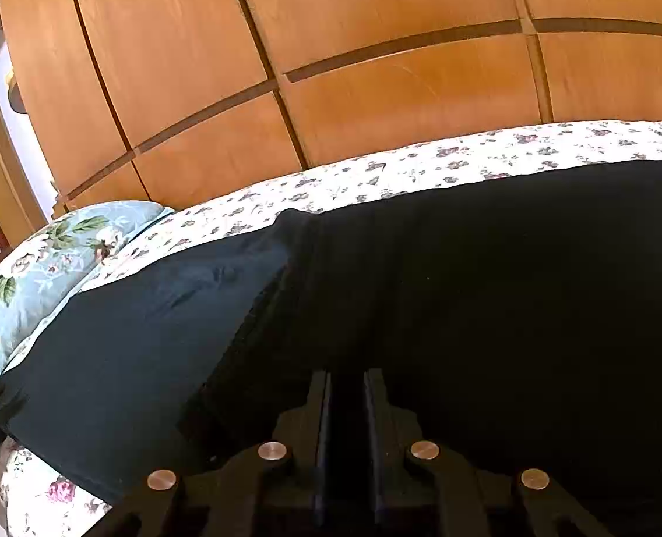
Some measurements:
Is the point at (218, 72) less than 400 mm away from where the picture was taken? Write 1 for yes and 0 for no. 0
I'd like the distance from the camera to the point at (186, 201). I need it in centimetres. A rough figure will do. 69 cm
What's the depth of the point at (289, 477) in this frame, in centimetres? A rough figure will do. 7 cm
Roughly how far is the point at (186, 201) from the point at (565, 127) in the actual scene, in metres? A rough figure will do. 0.68 m
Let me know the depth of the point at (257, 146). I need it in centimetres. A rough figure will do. 58 cm
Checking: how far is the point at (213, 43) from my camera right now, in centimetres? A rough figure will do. 49 cm
